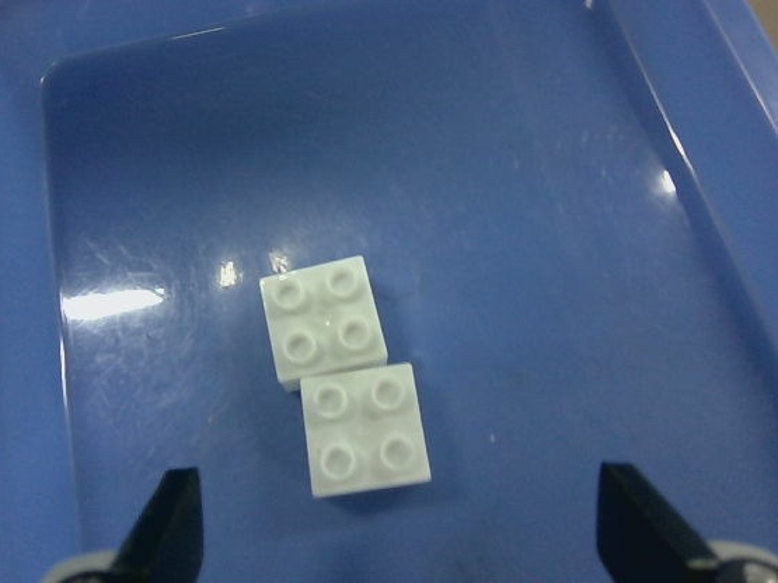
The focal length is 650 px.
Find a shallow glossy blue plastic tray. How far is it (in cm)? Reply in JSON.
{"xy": [530, 110], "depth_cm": 23.4}
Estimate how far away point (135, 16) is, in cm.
24.5
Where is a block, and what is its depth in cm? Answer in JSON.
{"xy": [365, 436], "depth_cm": 17.8}
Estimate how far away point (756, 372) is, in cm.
19.9
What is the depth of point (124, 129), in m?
0.238
